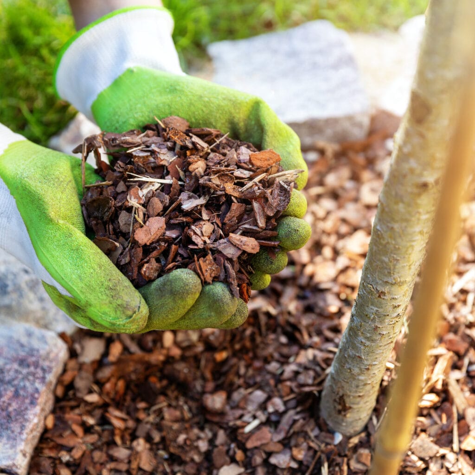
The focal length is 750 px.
As far as I can tell, the green gardening glove @ 164,93 is twenty-one inches from the camera.
The z-distance from the camera to the handful of bark mulch is nineteen inches.
The depth of the grey stone slab @ 300,80 is thirty inches.
Of the white glove cuff @ 115,54 and the reddish bark piece @ 150,231, the shallower in depth is the reddish bark piece.
Out of point 228,354 and point 56,258, closest to the camera is point 56,258.
